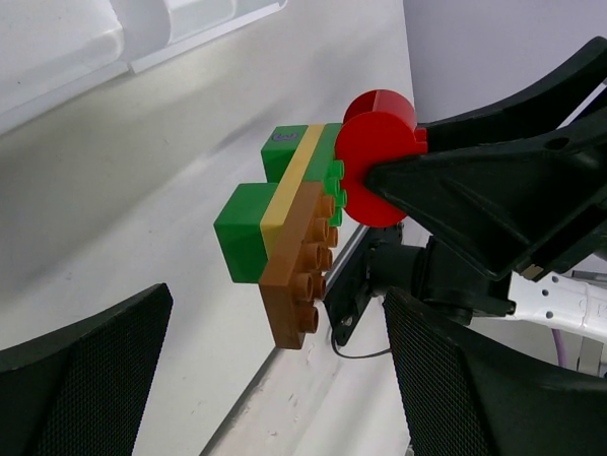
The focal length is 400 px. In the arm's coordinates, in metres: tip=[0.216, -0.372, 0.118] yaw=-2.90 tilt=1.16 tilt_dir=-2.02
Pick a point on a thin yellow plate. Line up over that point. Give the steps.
Thin yellow plate: pixel (294, 173)
Going straight down, the gripper lands at: (111, 266)
Offset right in the image ≈ 0.026 m
Offset up in the image ≈ 0.047 m
Image right, in the arm's axes = (cos(yaw), sin(yaw)) = (cos(-2.90), sin(-2.90)) = (-0.971, -0.239)
Image up, in the arm's axes = (-sin(yaw), cos(yaw)) = (0.239, -0.971)
Move = offset right * image right + offset up * image up = 0.026 * (-0.971, -0.239) + 0.047 * (0.239, -0.971) = (-0.014, -0.052) m
New position = tip + move = (0.216, -0.372) + (-0.014, -0.052) = (0.202, -0.424) m
Length of the move = sqrt((-0.014)^2 + (-0.052)^2) = 0.054 m
Lined up before moving (within 0.02 m)? 0.054 >= 0.02, so no
